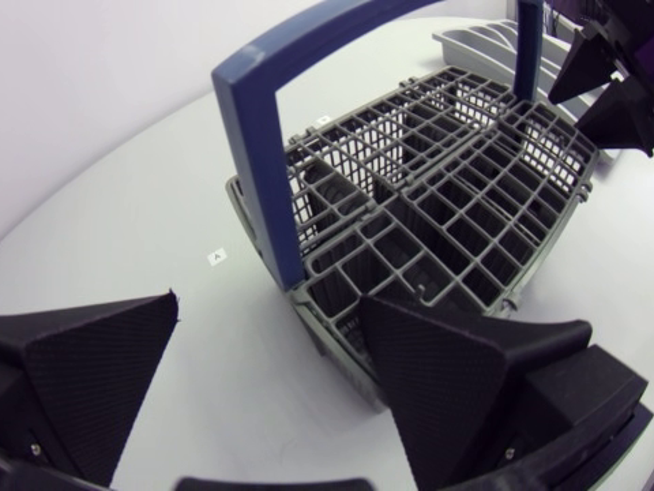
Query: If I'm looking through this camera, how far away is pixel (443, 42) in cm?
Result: I'd say 40.9 cm.
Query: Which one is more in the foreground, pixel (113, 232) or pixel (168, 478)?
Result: Pretty sure it's pixel (168, 478).
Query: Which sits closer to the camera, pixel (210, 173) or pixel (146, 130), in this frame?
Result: Pixel (210, 173).
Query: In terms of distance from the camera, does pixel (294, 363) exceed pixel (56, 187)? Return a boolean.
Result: false
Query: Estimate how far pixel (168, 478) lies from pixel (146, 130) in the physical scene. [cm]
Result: Close to 55.1 cm.
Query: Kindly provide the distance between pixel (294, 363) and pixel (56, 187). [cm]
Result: approx 58.1 cm
